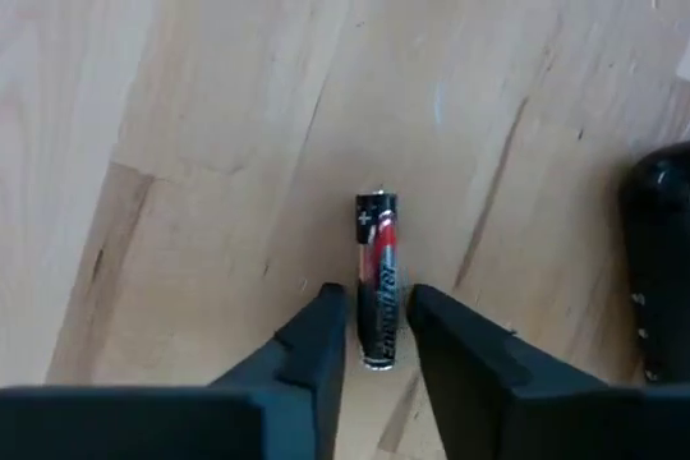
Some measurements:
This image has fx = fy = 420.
<question>Estimate the sideways and vertical offset of the battery from the gripper's line of sight. [cm] No need to be exact.</question>
<answer>left: 0 centimeters, up: 1 centimeter</answer>
